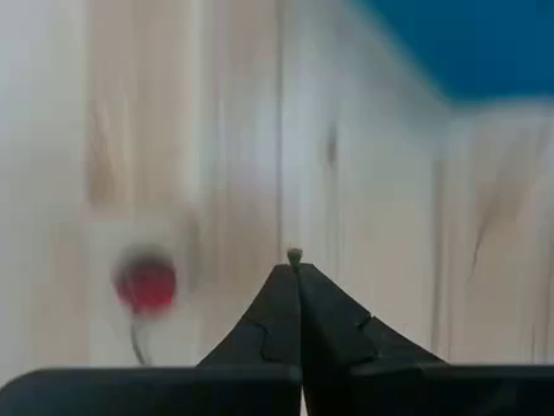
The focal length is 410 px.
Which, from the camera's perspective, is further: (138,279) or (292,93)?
(292,93)

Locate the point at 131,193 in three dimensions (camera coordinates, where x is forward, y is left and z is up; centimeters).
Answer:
(16.6, 6.0, 0.6)

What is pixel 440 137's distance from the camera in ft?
0.688

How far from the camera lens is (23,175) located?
0.505 feet

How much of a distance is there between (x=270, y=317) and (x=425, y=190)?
155mm

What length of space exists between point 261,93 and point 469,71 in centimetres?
8.4

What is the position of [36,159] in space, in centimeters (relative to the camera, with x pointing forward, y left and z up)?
(15.5, 9.5, 1.9)

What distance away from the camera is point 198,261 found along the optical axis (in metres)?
0.174

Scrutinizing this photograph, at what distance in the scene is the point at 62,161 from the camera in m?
0.158

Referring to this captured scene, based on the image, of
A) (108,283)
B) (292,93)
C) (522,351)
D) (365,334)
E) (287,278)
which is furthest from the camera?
(522,351)

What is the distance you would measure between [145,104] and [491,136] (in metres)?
0.174

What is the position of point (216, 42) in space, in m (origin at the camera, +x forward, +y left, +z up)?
(0.177, 0.027, 0.072)

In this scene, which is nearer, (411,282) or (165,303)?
(165,303)

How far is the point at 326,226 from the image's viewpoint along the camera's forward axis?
19.2 cm

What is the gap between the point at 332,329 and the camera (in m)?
0.070

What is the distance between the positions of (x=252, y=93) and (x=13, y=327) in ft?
0.449

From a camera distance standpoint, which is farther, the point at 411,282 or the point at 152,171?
the point at 411,282

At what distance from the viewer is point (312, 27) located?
0.624 feet

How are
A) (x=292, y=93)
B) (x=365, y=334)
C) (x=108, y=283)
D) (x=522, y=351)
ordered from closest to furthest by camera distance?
(x=365, y=334) → (x=108, y=283) → (x=292, y=93) → (x=522, y=351)

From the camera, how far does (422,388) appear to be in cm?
4.1

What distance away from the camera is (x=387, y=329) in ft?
0.233

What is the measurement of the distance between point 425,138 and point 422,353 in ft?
0.536

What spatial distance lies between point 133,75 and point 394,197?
131 millimetres
